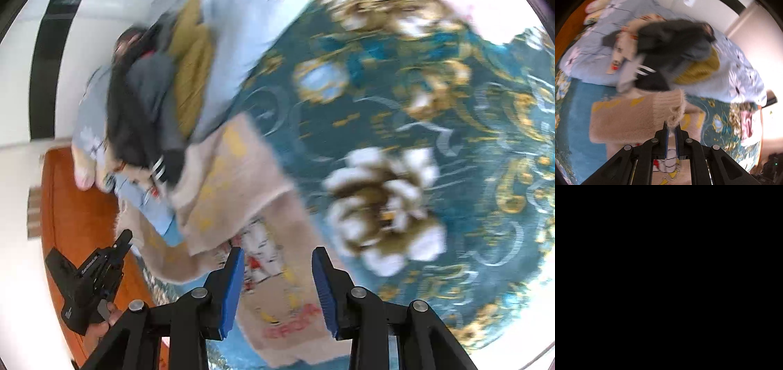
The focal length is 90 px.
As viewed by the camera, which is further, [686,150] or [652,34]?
[652,34]

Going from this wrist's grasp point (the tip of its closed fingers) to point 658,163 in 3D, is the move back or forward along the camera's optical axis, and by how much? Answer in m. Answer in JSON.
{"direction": "forward", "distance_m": 0.090}

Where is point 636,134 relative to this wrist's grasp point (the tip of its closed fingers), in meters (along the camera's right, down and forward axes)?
(-0.062, 0.032, 0.012)

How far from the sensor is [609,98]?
0.894 feet

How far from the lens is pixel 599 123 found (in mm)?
154

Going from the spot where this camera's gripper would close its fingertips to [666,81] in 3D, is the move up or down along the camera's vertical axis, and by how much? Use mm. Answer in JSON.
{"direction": "up", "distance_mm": 88}

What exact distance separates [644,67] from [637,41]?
9.3 cm

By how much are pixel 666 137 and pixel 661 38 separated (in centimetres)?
25.4

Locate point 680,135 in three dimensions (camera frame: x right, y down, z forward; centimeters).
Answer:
(1.1, 3.9, 8.6)

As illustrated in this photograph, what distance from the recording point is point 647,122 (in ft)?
0.473

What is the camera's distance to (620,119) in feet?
0.511

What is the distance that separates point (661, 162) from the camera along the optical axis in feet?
0.737

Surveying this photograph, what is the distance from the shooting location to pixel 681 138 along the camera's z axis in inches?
3.20

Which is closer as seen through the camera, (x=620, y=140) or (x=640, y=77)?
(x=620, y=140)

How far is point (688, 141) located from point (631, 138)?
0.394 ft

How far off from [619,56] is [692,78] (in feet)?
0.925

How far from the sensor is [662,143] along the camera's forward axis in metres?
0.074

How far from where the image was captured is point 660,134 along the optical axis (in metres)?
0.088

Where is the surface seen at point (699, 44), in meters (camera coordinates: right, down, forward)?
(0.092, -0.168, 0.223)

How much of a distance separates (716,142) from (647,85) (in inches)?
16.16

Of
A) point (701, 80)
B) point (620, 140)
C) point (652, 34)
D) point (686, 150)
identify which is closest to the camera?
point (686, 150)

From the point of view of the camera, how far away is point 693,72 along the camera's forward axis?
31.4 centimetres

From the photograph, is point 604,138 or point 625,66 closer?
point 604,138

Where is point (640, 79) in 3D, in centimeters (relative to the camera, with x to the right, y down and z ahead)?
(-9.3, -5.8, 25.8)

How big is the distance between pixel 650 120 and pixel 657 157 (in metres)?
0.086

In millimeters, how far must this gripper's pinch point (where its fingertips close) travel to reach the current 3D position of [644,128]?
51

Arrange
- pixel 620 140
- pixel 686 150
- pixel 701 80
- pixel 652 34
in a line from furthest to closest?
1. pixel 701 80
2. pixel 652 34
3. pixel 620 140
4. pixel 686 150
